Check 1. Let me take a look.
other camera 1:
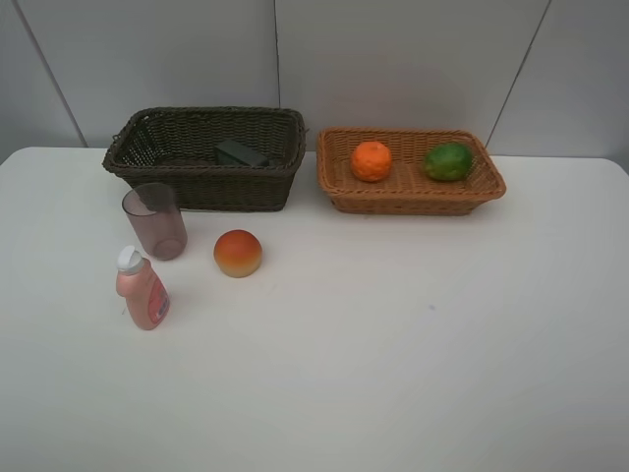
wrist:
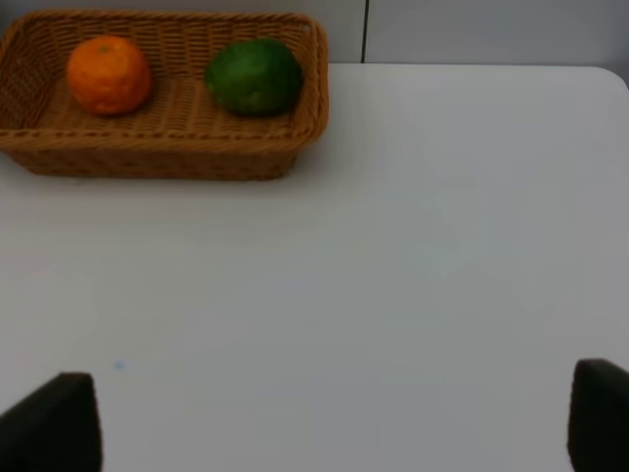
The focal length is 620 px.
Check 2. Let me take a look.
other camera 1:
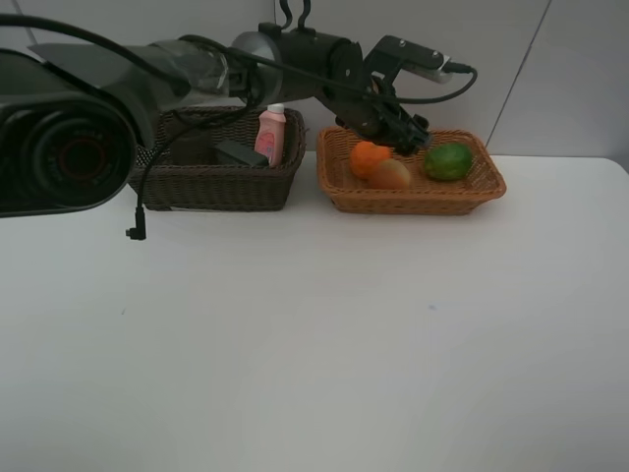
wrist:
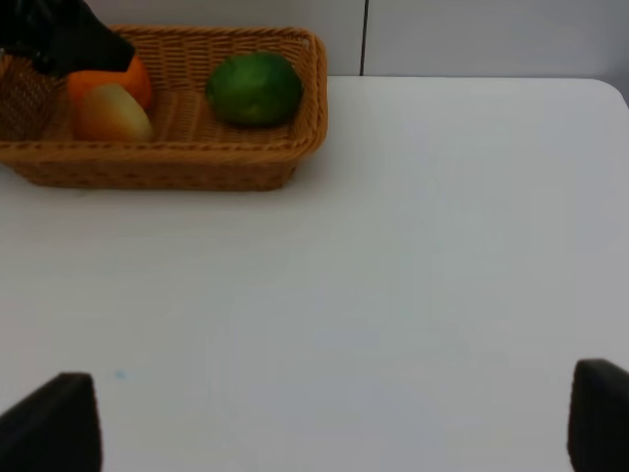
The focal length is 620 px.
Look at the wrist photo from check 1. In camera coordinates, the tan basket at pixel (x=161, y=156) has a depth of 50.0 cm.
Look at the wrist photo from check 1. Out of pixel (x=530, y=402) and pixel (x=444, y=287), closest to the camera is pixel (x=530, y=402).
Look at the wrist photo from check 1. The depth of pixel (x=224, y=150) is 48.0 cm.
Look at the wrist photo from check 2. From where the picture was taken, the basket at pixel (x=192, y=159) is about 48.2 cm away.
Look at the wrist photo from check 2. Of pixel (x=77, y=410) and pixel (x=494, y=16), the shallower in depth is pixel (x=77, y=410).
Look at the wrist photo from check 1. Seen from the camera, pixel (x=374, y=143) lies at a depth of 57.7 cm.
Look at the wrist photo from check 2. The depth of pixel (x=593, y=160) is 57.7 cm.
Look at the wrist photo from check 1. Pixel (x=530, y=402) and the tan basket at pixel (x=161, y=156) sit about 32.6 cm from each other.
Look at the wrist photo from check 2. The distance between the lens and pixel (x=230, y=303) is 46.3 cm.
